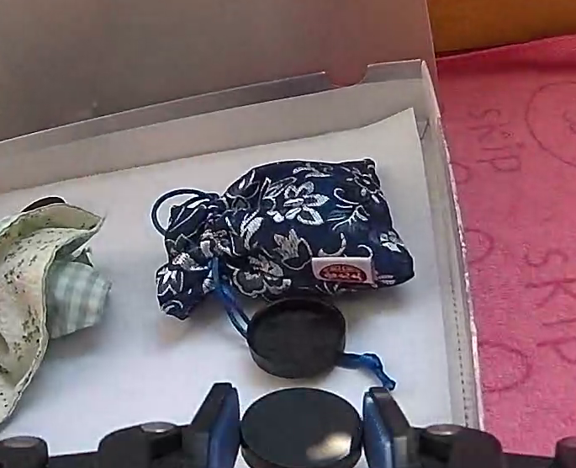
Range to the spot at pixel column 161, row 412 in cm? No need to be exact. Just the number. 21
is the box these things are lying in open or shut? open
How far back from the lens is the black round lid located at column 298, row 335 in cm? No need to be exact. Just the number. 21
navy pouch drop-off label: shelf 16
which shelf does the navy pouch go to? shelf 16
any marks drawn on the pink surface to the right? yes, faint writing
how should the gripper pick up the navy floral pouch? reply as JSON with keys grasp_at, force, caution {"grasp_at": "middle of the fabric body", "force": "gentle", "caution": "blue cord may snag on the black round piece next to it"}
